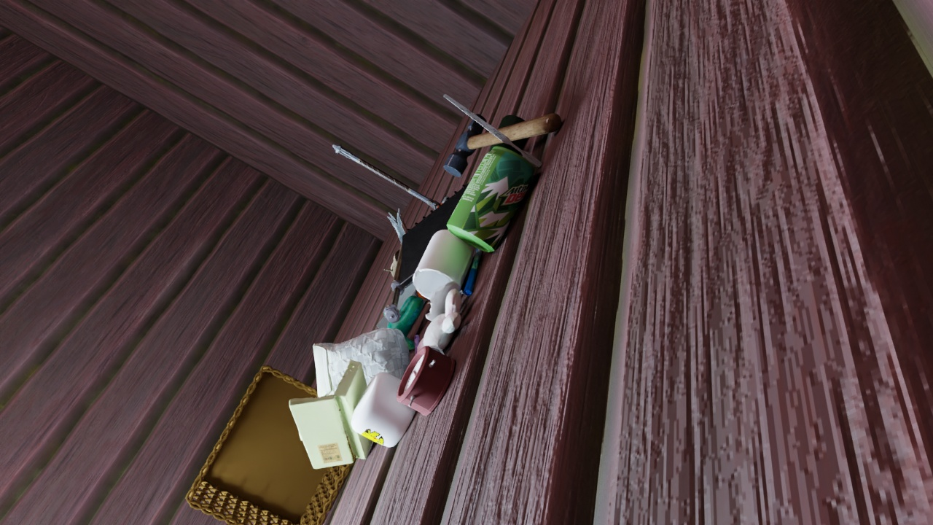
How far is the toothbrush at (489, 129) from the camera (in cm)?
101.9
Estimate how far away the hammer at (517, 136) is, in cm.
118.0
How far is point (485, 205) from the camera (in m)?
0.97
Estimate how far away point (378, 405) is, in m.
0.94
